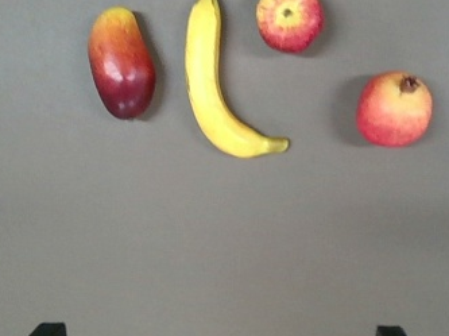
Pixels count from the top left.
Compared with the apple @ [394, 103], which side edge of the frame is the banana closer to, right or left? Left.
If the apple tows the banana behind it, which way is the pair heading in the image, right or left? Right.
